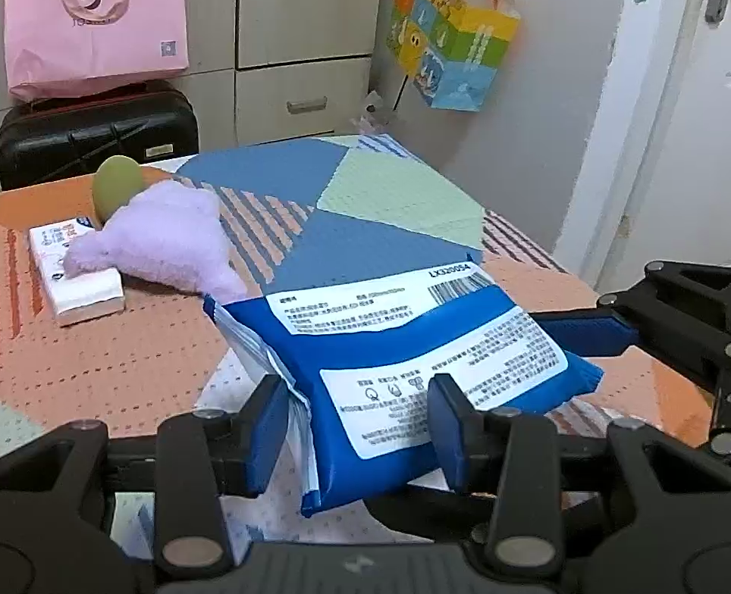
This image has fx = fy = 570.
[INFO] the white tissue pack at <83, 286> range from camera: 28 cm
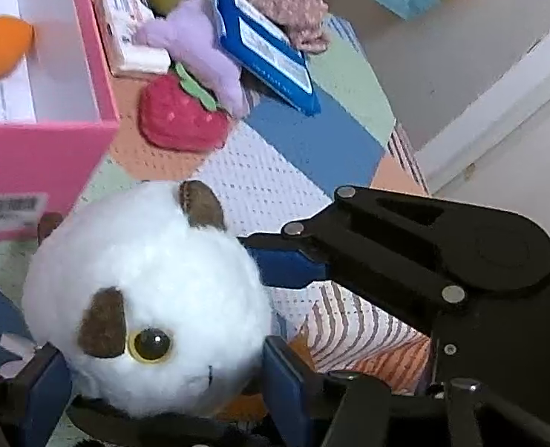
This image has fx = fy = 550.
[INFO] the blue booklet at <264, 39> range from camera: 45 cm
